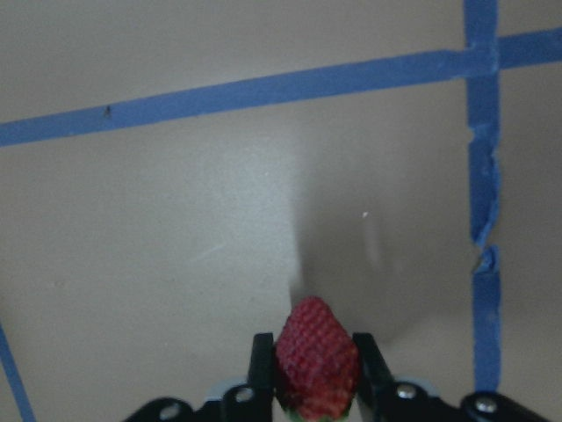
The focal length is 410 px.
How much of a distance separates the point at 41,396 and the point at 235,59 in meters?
0.206

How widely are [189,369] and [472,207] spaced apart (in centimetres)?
14.1

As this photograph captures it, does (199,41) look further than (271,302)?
No

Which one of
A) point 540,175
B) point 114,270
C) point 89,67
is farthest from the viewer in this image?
point 114,270

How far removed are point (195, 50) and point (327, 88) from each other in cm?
5.0

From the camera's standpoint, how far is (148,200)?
17.0 cm

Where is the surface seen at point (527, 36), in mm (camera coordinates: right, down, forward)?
(75, -54, 123)

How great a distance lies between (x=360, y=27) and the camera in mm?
133

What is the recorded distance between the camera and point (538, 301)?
144 millimetres

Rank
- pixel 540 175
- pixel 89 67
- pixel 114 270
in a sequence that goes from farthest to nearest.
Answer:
1. pixel 114 270
2. pixel 89 67
3. pixel 540 175

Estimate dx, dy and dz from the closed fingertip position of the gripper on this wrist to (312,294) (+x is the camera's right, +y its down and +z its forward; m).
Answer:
(0.000, -0.025, 0.004)

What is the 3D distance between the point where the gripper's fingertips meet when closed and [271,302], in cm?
2.8

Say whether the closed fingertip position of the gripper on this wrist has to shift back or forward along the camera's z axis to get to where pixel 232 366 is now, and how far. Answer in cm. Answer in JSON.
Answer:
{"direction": "forward", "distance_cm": 2.3}

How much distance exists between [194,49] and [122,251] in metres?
0.092

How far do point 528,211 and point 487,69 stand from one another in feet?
0.161

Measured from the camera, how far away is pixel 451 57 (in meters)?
0.129

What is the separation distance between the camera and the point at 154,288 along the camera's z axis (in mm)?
182

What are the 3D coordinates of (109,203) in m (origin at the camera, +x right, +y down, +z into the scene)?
(-0.074, -0.004, 0.175)

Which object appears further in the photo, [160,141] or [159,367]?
[159,367]

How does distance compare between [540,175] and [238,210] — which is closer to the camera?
[540,175]

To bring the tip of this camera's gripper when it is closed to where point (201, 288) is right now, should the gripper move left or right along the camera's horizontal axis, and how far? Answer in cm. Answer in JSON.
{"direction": "left", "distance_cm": 4.7}

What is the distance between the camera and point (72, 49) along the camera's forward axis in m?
0.159

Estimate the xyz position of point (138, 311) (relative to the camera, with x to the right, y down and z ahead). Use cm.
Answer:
(-6.6, 4.6, 18.8)

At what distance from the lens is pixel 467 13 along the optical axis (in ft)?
0.411

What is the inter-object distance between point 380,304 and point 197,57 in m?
0.116

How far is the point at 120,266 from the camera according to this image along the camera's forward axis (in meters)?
0.183

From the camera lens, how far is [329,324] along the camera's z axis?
0.450 ft
